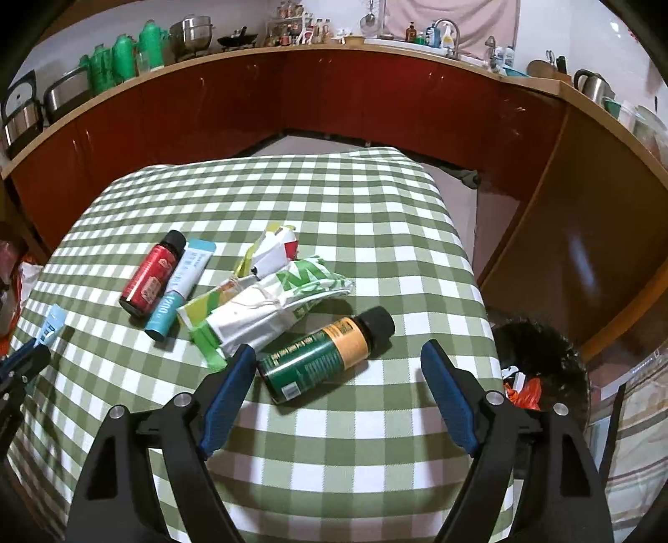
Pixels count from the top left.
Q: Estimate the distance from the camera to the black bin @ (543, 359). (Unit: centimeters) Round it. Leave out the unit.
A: 29
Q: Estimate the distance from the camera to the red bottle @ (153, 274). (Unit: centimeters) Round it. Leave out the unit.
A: 14
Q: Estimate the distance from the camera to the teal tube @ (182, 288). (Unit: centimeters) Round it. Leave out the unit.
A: 14
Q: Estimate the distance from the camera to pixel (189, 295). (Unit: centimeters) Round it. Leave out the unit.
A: 15
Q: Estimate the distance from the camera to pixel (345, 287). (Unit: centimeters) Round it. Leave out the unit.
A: 14
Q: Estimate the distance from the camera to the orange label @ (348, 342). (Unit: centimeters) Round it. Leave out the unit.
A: 12
